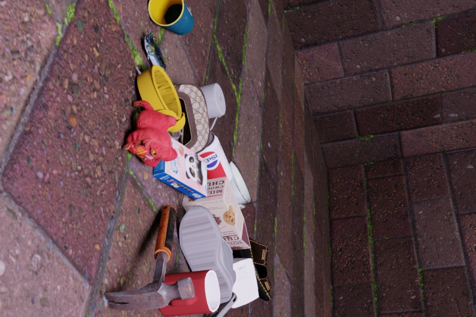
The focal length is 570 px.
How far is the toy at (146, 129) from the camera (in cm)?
103.3
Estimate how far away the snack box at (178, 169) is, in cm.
118.3
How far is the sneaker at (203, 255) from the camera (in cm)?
124.3
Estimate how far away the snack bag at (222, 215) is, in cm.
132.1
